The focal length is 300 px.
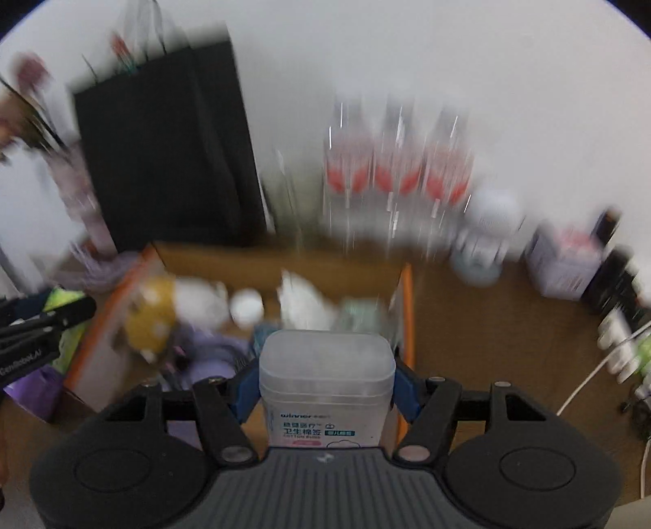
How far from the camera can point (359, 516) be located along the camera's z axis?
0.130 feet

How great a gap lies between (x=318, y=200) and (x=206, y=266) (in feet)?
0.59

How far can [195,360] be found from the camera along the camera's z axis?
314 millimetres

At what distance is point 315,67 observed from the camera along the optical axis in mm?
298

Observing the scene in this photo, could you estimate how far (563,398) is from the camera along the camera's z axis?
0.867 ft

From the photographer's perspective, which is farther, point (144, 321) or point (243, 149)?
point (243, 149)

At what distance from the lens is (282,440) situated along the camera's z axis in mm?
111

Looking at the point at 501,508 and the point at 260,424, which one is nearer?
the point at 501,508

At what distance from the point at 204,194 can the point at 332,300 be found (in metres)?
0.21

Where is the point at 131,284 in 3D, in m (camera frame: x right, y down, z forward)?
(-0.244, -0.010, 0.320)

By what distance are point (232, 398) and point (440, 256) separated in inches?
16.10

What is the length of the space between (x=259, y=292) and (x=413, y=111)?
11.76 inches

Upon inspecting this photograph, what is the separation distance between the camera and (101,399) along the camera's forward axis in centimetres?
25.7

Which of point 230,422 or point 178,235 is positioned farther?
point 178,235

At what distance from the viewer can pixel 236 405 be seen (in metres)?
0.09

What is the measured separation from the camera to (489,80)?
257 millimetres

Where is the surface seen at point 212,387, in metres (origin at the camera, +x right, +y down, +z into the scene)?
(-0.036, 0.030, 0.087)

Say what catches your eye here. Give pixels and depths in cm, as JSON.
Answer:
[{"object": "translucent cotton-bud tub", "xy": [326, 381], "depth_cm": 10.6}, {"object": "brown worktop", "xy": [488, 326], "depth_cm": 34.6}]
